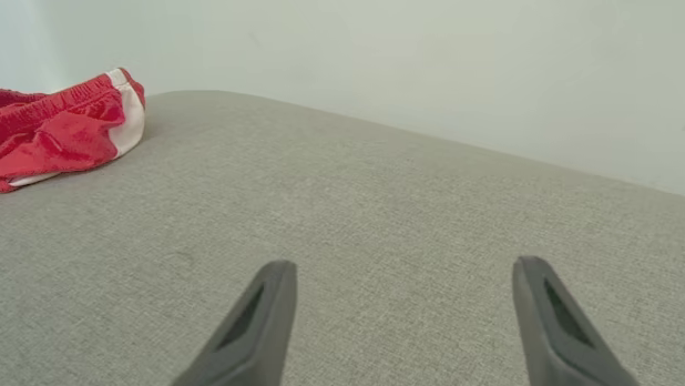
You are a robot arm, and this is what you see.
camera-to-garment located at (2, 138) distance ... 45.8 centimeters
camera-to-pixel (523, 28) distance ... 56.8 centimeters
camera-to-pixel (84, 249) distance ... 34.3 centimeters
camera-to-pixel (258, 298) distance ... 10.2 centimeters
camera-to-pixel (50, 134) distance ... 44.0 centimeters
